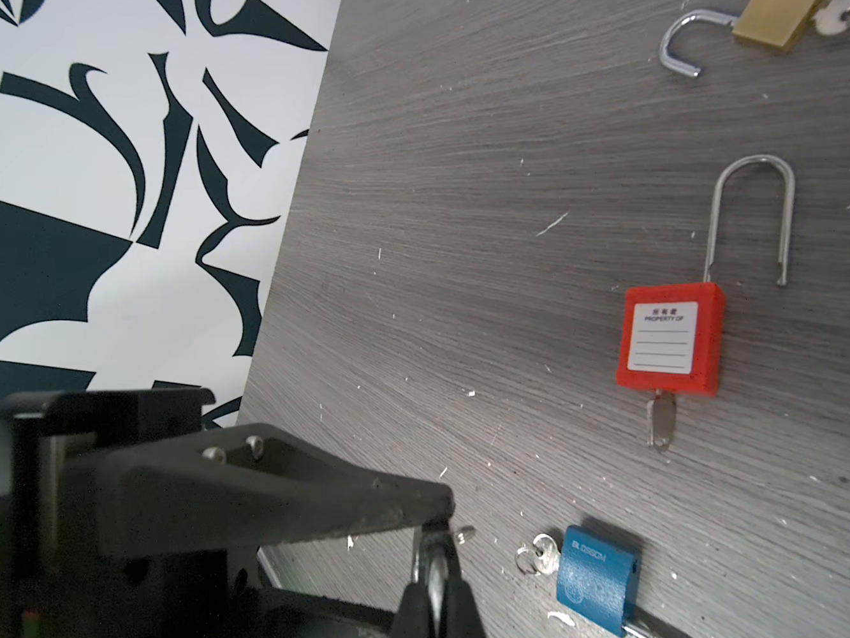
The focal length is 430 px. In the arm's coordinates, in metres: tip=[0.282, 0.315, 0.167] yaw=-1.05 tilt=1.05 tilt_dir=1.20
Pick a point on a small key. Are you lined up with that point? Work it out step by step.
Small key: pixel (664, 423)
Going straight down, the gripper lands at: (683, 541)
Gap right in the image ≈ 0.002 m
Gap up in the image ≈ 0.050 m
Image right, in the arm's axes = (cos(yaw), sin(yaw)) = (cos(-1.05), sin(-1.05)) = (0.498, -0.867)
Image up, in the arm's axes = (-sin(yaw), cos(yaw)) = (0.867, 0.498)
Move = gap right × image right + gap up × image up = 0.002 × (0.498, -0.867) + 0.050 × (0.867, 0.498) = (0.044, 0.023) m
Target = tip + move = (0.282, 0.315) + (0.044, 0.023) = (0.326, 0.338) m
Distance to move = √(0.044² + 0.023²) = 0.050 m
Lined up (within 0.02 m)? 0.050 ≥ 0.02, so no
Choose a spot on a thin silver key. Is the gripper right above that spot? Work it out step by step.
Thin silver key: pixel (434, 588)
Going straight down, the gripper lands at: (683, 541)
Gap right in the image ≈ 0.006 m (measured in the arm's xy plane; from this camera angle, the point appears left of the landing spot)
Gap up in the image ≈ 0.004 m
Image right, in the arm's axes = (cos(yaw), sin(yaw)) = (cos(-1.05), sin(-1.05)) = (0.498, -0.867)
Image up, in the arm's axes = (-sin(yaw), cos(yaw)) = (0.867, 0.498)
Move = gap right × image right + gap up × image up = 0.006 × (0.498, -0.867) + 0.004 × (0.867, 0.498) = (0.006, -0.003) m
Target = tip + move = (0.282, 0.315) + (0.006, -0.003) = (0.288, 0.312) m
Distance to move = √(0.006² + (-0.003)²) = 0.007 m
Lined up (within 0.02 m)? 0.007 < 0.02, so yes
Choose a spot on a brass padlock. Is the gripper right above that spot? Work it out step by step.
Brass padlock: pixel (780, 11)
Going straight down, the gripper lands at: (683, 541)
Gap right in the image ≈ 0.077 m
Gap up in the image ≈ 0.214 m
Image right, in the arm's axes = (cos(yaw), sin(yaw)) = (cos(-1.05), sin(-1.05)) = (0.498, -0.867)
Image up, in the arm's axes = (-sin(yaw), cos(yaw)) = (0.867, 0.498)
Move = gap right × image right + gap up × image up = 0.077 × (0.498, -0.867) + 0.214 × (0.867, 0.498) = (0.224, 0.040) m
Target = tip + move = (0.282, 0.315) + (0.224, 0.040) = (0.506, 0.355) m
Distance to move = √(0.224² + 0.040²) = 0.228 m
Lined up (within 0.02 m)? 0.228 ≥ 0.02, so no
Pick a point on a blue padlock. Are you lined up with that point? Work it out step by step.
Blue padlock: pixel (597, 584)
Going straight down, the gripper lands at: (683, 541)
Gap right in the image ≈ -0.036 m
Gap up in the image ≈ -0.020 m
Image right, in the arm's axes = (cos(yaw), sin(yaw)) = (cos(-1.05), sin(-1.05)) = (0.498, -0.867)
Image up, in the arm's axes = (-sin(yaw), cos(yaw)) = (0.867, 0.498)
Move = gap right × image right + gap up × image up = -0.036 × (0.498, -0.867) + (-0.020) × (0.867, 0.498) = (-0.035, 0.021) m
Target = tip + move = (0.282, 0.315) + (-0.035, 0.021) = (0.247, 0.336) m
Distance to move = √((-0.035)² + 0.021²) = 0.041 m
Lined up (within 0.02 m)? 0.041 ≥ 0.02, so no
